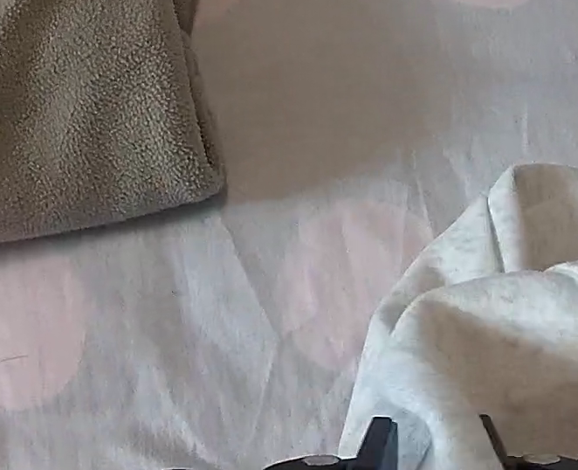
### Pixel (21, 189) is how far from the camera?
24.3 cm.

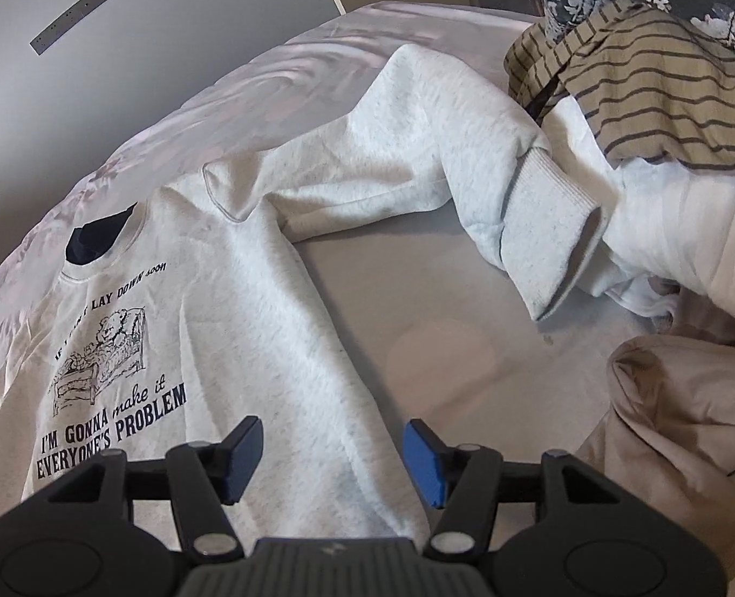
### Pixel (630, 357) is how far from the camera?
17.6 cm.

